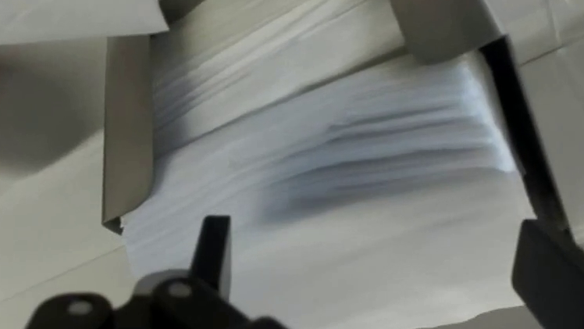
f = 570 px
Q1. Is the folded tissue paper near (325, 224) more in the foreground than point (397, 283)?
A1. Yes.

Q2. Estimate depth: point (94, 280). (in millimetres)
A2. 440 millimetres.

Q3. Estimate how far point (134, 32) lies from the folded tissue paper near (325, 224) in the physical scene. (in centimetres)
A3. 8.5 centimetres.

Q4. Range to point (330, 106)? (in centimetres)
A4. 17.3 centimetres.

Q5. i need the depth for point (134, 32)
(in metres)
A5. 0.179 metres.

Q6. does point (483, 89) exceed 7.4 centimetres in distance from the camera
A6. Yes.

